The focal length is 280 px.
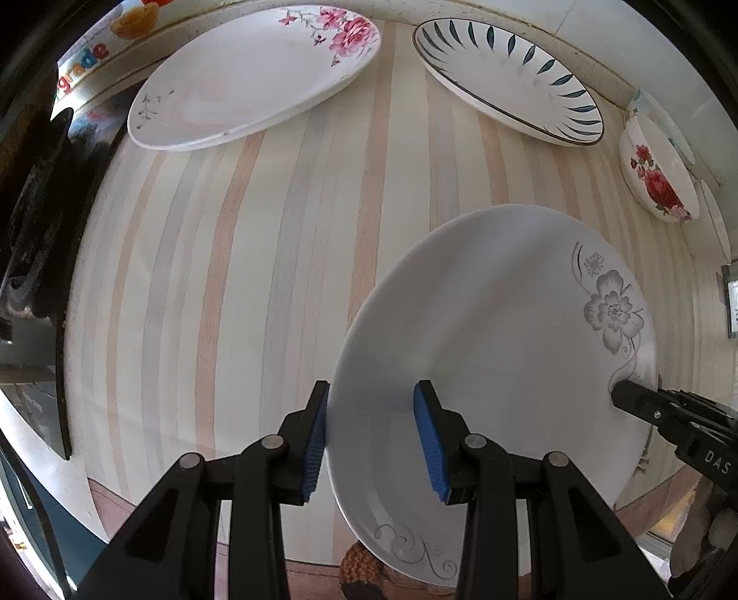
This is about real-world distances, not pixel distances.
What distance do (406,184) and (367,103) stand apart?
0.10 metres

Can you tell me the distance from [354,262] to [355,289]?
1.8 centimetres

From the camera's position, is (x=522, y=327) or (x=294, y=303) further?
(x=294, y=303)

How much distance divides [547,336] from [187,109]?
0.38 meters

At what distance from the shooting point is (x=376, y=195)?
192 millimetres

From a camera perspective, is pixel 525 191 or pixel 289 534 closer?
pixel 289 534

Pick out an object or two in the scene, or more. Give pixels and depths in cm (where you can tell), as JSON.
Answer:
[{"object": "leaf-pattern plate", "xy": [508, 79]}, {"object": "rose bowl", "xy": [660, 180]}, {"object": "striped table", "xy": [258, 259], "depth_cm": 18.1}, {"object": "pink-flower plate", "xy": [249, 79]}]

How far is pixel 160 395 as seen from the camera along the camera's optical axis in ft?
0.54

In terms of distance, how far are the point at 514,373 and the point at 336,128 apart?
22.3 centimetres

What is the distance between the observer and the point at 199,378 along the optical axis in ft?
0.55

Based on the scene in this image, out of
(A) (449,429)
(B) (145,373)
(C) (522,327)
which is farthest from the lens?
(B) (145,373)

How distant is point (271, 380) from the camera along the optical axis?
172 mm

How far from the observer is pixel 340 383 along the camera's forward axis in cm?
10.4

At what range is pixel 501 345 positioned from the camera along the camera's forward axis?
141 mm

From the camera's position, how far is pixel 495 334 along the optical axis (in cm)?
14.1

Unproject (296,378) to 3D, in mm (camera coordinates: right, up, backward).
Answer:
(-48, -42, -172)

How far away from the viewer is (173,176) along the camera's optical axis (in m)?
0.19

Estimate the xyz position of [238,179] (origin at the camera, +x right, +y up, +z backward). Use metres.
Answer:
(-0.104, 0.105, -0.188)
